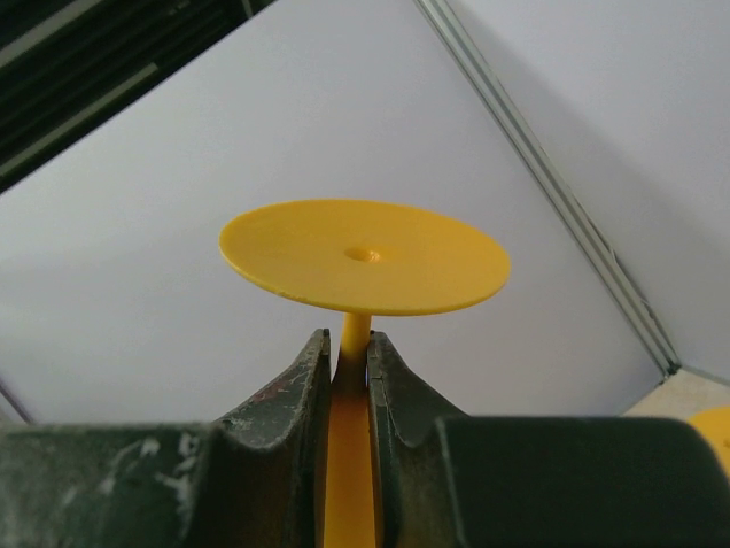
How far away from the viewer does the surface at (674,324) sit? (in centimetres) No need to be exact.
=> 78 cm or so.
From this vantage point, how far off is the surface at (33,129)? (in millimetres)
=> 2435 mm, roughly.
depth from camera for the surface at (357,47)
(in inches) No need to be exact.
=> 30 in, roughly.
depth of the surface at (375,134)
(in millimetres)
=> Looks like 781 mm.
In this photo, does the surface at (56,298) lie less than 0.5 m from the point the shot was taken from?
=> Nope
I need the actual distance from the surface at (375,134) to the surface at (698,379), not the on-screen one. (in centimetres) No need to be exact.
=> Around 68 cm.
